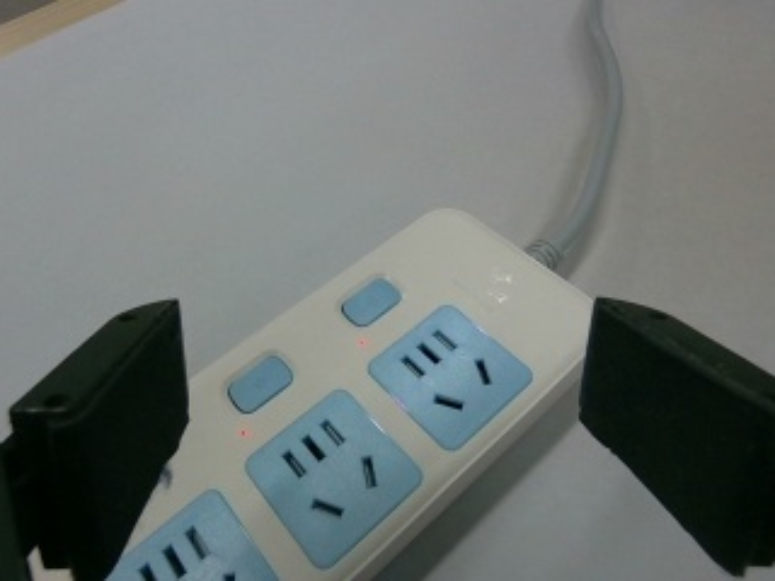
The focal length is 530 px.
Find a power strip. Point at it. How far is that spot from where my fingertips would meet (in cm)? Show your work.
Where the fingertips would meet: at (389, 325), depth ≈ 11.4 cm
Power strip: at (364, 405), depth ≈ 14.7 cm
Forward = object depth - fingertip depth = 14.7 - 11.4 = 3.3 cm
Right of the fingertips ≈ -0.4 cm
Down from the fingertips ≈ 2.5 cm
Total distance = sqrt(forward^2 + right^2 + down^2) = sqrt(3.3^2 + (-0.4)^2 + 2.5^2) = 4.2 cm
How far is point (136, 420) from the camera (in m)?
0.08
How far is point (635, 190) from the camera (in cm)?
22.6
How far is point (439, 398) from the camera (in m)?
0.15
